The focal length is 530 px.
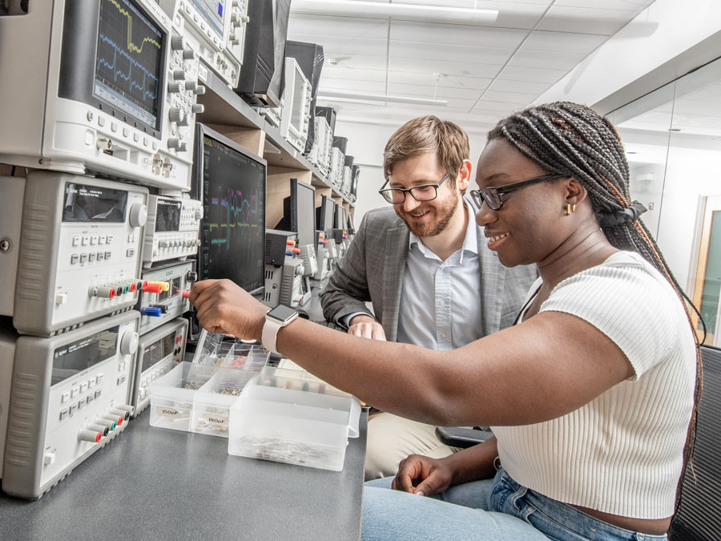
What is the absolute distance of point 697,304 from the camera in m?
4.25

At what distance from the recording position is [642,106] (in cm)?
535

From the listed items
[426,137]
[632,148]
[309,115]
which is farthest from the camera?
[632,148]

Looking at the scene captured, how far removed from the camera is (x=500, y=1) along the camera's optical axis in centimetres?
451

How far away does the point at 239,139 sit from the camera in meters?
1.92

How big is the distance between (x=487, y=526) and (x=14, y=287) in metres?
0.80

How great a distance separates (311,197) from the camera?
9.85 ft

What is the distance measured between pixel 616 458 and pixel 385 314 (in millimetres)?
1056

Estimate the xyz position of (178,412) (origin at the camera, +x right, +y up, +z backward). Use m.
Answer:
(-0.34, -0.26, -0.97)

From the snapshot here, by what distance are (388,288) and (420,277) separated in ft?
0.40

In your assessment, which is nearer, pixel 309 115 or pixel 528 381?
pixel 528 381

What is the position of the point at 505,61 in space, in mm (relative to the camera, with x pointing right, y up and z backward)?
(1601, 2325, -5886)

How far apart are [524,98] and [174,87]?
7347 mm

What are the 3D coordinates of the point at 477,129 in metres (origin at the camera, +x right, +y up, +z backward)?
(2.10, 2.55, -9.55)

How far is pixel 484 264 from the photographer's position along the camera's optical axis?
1754 mm

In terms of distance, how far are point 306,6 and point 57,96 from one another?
448 centimetres

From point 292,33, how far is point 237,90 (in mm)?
4267

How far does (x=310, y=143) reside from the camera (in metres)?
3.04

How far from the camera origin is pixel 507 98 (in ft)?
24.6

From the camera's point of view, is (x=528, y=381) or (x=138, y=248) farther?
(x=138, y=248)

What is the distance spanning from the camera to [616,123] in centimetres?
581

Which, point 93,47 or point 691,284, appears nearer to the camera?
point 93,47

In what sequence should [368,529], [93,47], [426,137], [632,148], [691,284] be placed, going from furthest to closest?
[632,148], [691,284], [426,137], [368,529], [93,47]
